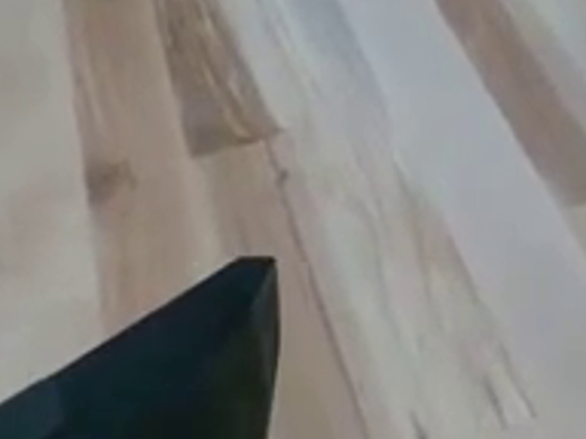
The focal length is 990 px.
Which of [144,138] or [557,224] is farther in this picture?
[144,138]

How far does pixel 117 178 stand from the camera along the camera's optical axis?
1.404ft

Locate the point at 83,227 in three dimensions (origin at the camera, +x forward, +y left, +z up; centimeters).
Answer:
(41.2, 8.2, -0.2)

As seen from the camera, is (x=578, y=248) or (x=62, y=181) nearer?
(x=578, y=248)

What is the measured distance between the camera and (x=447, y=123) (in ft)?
1.39

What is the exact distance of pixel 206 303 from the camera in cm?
9.3

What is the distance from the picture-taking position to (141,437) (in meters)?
0.07

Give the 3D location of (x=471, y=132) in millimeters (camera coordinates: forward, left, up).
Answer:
(416, -77, 37)

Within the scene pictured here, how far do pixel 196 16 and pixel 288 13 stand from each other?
46 mm

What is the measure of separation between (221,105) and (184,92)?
0.02m

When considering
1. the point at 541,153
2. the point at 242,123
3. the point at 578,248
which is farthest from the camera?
the point at 242,123

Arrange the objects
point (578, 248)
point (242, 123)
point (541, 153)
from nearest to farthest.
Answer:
point (578, 248) → point (541, 153) → point (242, 123)

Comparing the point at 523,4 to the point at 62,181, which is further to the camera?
the point at 523,4

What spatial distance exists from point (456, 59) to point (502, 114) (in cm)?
4.3

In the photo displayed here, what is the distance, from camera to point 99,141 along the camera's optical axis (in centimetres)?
44.6

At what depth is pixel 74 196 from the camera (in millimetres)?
425

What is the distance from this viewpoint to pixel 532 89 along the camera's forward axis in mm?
428

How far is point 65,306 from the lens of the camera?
38.6 centimetres

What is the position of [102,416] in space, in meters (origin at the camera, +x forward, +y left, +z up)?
(0.071, 0.013, -0.013)

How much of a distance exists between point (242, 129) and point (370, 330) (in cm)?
12.3

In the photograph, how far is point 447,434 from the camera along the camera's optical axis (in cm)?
32.5

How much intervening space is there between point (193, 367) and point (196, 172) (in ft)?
1.14

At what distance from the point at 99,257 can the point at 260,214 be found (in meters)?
0.07
